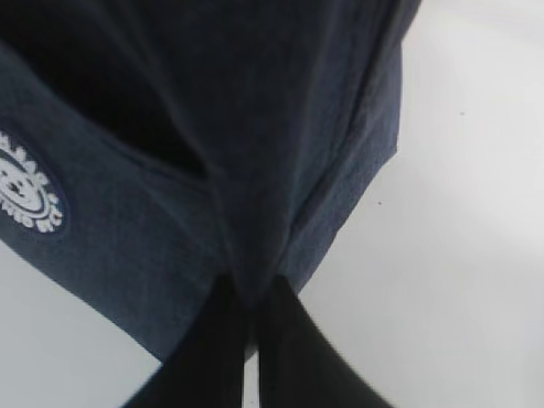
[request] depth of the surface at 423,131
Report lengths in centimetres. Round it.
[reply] 22 centimetres.
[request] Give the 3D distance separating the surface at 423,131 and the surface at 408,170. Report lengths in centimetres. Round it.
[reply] 2 centimetres.
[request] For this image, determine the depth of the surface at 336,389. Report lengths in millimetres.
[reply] 77 millimetres.
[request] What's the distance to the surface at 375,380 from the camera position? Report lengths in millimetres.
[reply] 200 millimetres.
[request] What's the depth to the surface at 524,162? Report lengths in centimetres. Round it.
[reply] 22 centimetres.
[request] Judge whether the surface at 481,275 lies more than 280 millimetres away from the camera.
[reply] No.
